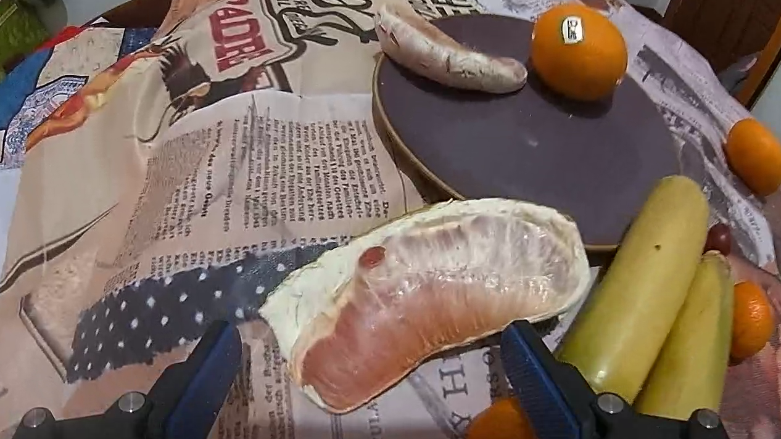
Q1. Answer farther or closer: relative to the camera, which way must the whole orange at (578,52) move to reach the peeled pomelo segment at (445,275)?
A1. Closer.

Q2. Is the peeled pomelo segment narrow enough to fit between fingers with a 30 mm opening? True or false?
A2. False.

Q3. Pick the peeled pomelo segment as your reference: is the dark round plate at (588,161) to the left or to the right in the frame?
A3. Right.

